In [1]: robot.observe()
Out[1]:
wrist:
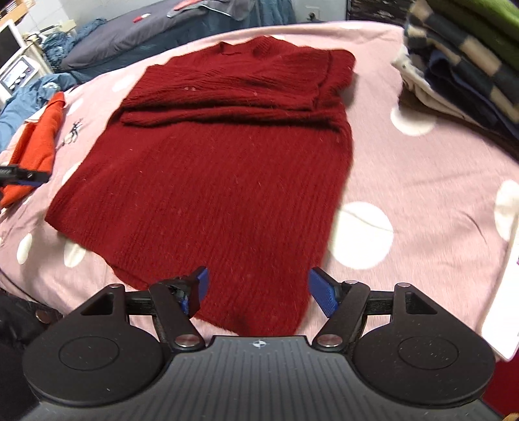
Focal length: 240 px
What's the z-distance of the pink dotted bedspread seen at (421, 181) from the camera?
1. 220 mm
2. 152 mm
1. 220 mm
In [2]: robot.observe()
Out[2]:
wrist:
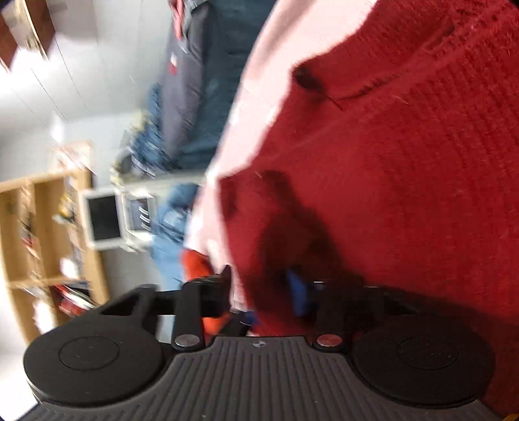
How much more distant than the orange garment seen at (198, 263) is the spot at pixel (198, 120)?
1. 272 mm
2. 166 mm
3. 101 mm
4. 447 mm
4. 447 mm
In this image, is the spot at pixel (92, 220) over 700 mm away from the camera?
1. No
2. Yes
2. Yes
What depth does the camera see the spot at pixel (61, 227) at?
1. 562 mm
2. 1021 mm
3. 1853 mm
3. 1853 mm
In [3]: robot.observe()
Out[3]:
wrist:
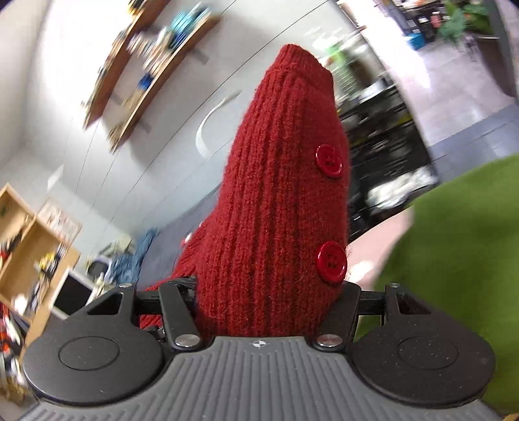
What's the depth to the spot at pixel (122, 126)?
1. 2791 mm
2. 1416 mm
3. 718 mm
2. 1416 mm
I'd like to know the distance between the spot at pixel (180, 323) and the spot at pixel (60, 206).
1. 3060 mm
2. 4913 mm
1. 3060 mm
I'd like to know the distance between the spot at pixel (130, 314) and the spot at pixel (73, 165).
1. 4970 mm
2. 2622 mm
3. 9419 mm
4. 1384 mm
2. 2622 mm
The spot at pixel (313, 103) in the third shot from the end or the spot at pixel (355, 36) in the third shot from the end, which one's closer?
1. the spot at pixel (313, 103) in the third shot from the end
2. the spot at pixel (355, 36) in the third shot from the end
1. the spot at pixel (313, 103) in the third shot from the end
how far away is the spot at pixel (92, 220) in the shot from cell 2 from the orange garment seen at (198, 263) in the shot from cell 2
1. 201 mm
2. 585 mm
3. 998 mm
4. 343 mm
3. 998 mm
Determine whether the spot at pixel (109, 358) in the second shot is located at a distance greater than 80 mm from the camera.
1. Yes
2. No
2. No
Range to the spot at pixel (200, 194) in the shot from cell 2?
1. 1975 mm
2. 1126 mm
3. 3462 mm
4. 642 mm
4. 642 mm
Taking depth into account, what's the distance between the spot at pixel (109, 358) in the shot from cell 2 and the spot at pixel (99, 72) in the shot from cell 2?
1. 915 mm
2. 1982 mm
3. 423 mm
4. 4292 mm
2. 1982 mm
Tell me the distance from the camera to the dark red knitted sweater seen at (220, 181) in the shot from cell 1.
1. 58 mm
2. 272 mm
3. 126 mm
2. 272 mm
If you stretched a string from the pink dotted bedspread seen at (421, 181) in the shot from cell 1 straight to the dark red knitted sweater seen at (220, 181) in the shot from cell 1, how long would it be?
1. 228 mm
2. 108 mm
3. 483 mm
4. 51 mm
1. 228 mm
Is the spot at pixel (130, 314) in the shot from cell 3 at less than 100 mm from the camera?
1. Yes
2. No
1. Yes
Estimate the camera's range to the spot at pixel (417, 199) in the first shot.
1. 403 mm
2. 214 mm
2. 214 mm
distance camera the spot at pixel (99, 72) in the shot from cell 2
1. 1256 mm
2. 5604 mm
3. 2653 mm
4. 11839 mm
1. 1256 mm
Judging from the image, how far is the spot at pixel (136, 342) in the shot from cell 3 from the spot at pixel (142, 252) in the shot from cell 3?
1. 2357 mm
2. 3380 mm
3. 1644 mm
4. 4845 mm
1. 2357 mm
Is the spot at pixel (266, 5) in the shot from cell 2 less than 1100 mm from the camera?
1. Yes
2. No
1. Yes
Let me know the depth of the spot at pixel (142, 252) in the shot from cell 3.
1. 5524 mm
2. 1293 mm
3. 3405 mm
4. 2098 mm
4. 2098 mm
